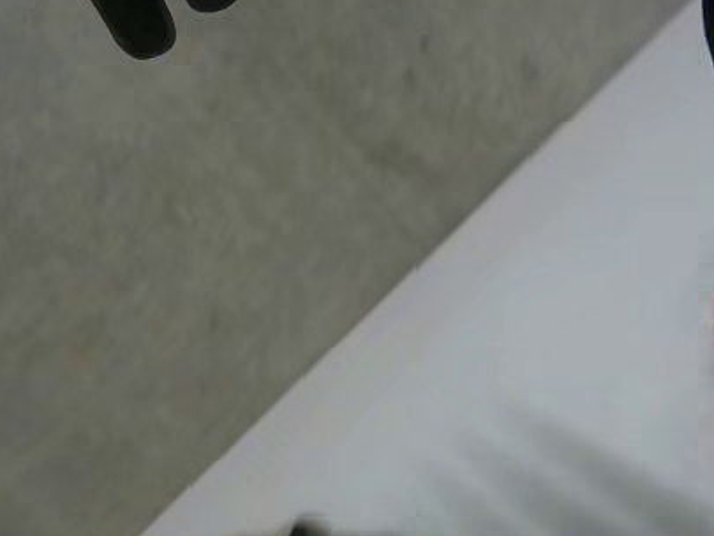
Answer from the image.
Depth reading at the spot at pixel (2,462) (mm)? Format: JSON Answer: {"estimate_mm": 639}
Distance from camera to the spot at pixel (626,464): does it exceed 700 mm? Format: JSON Answer: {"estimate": false}
Depth of the spot at pixel (304,466) from the viewer (mm)? Format: JSON Answer: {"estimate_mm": 531}
How far into the scene is the spot at pixel (136,452), counting from the camera (mm)? Format: JSON Answer: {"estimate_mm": 667}
Please report the distance between the lens and the spot at pixel (379,71). In mm, please. Format: JSON Answer: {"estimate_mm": 686}
What's the depth to the spot at pixel (25,300) (mm)? Format: JSON Answer: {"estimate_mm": 628}
